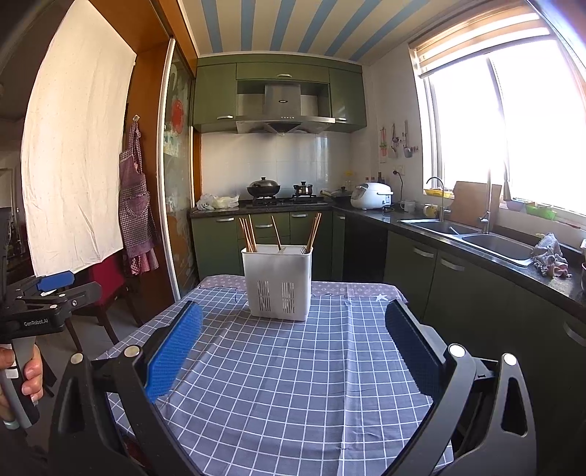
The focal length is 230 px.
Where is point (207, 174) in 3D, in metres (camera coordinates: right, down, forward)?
(-0.905, -0.732, 2.250)

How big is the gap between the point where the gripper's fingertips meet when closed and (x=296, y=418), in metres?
0.228

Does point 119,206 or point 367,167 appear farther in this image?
point 367,167

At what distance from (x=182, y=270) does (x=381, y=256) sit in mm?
1418

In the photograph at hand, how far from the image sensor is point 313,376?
1.035ft

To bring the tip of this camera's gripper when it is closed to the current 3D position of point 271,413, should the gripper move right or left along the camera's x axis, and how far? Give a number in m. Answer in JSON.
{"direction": "left", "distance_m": 0.028}

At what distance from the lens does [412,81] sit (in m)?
1.326

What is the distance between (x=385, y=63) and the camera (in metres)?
1.559

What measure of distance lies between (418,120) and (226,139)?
190.1cm

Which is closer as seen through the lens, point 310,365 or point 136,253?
point 310,365

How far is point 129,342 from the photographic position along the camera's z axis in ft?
1.160

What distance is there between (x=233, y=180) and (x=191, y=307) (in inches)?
94.16

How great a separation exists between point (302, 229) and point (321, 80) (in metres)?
1.545

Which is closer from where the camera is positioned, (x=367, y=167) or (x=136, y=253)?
(x=136, y=253)

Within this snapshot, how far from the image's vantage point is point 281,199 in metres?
2.310

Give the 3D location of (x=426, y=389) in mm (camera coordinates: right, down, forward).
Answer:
(52, 57, 61)

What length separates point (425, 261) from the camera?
882mm

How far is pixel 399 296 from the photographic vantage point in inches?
21.59

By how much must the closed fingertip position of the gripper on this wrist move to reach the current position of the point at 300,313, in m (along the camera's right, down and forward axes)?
(0.020, 0.119, 0.340)

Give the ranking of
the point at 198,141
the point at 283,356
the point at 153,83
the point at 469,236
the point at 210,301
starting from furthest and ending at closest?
the point at 198,141 > the point at 153,83 > the point at 469,236 > the point at 210,301 > the point at 283,356

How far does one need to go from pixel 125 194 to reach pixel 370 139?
2.227 meters

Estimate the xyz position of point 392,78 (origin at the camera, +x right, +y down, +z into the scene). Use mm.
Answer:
(953, -1533, 1542)

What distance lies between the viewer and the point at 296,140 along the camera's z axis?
7.697 feet

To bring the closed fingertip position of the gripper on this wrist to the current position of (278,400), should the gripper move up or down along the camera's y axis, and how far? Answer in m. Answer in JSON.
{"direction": "down", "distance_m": 0.194}

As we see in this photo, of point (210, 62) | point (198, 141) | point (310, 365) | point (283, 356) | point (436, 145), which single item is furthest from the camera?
point (198, 141)

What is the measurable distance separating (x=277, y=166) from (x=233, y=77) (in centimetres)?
109.6

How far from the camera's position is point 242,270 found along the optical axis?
2.041 meters
